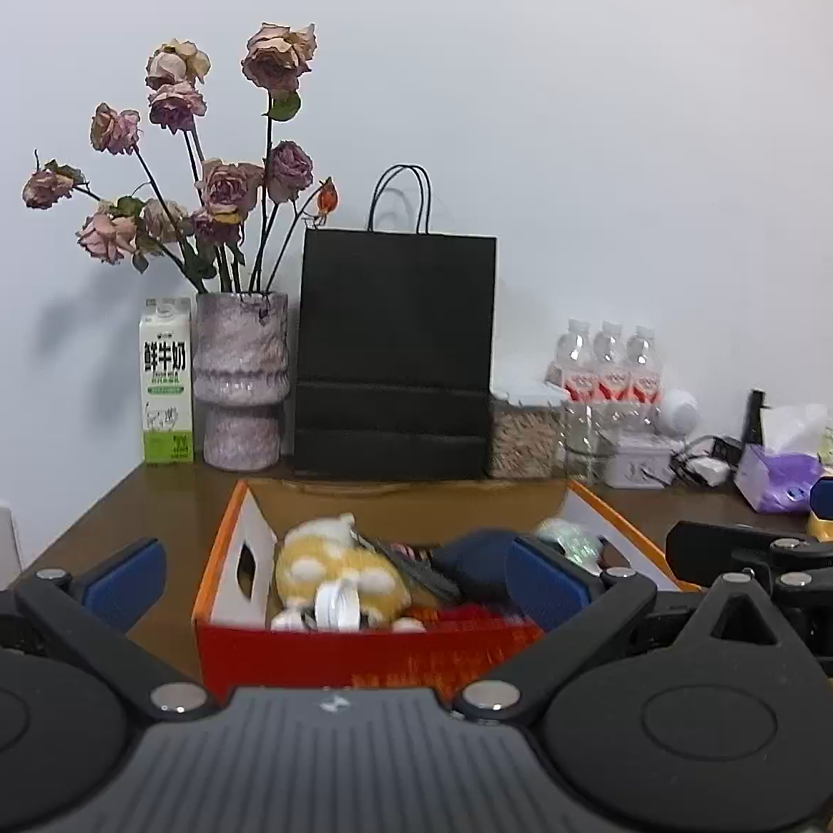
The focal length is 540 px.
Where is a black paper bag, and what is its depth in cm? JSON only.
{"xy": [395, 329], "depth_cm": 68.0}
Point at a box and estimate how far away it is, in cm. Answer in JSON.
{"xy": [239, 651], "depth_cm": 27.3}
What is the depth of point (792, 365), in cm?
75.4
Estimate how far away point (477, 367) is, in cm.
67.6
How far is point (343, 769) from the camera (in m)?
0.047
